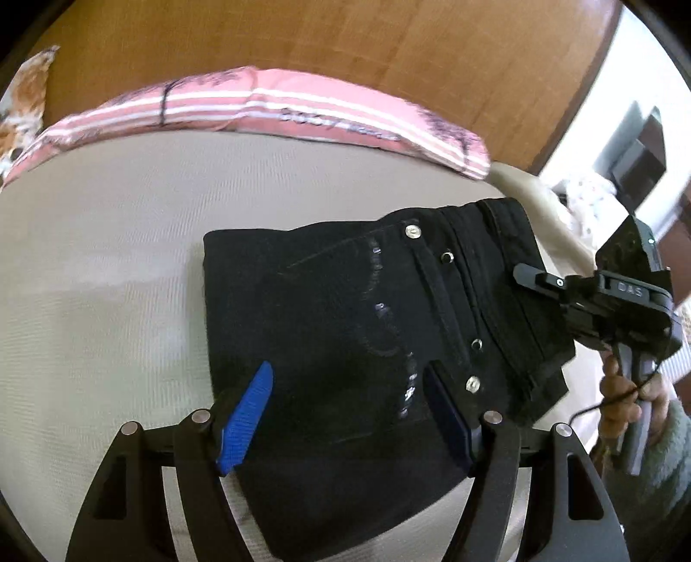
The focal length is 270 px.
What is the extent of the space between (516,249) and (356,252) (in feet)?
0.433

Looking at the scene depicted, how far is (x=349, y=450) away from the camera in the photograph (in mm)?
140

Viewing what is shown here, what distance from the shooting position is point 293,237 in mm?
199

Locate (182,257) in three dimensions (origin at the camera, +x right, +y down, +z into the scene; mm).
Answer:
(-145, -31, 201)

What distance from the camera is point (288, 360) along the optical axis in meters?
0.157

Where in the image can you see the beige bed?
(108,267)

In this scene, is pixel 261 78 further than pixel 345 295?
Yes

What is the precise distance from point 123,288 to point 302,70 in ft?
1.733

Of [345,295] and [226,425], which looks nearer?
[226,425]

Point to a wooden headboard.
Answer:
(346, 39)

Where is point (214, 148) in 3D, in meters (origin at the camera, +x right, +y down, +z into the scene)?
(-0.185, -0.201, 0.300)

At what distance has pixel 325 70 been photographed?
16.49 inches

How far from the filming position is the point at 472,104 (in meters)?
0.515

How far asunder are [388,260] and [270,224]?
0.139 m

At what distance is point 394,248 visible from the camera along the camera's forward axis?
0.597 ft

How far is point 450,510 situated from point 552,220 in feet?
2.622

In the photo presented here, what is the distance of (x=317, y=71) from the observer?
416 millimetres

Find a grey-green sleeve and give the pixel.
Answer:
[660,466]

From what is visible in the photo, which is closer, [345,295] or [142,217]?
[345,295]

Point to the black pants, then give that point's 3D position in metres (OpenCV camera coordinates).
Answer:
(346,311), at (0.000, 0.012, 0.173)

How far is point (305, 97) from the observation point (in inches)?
12.88
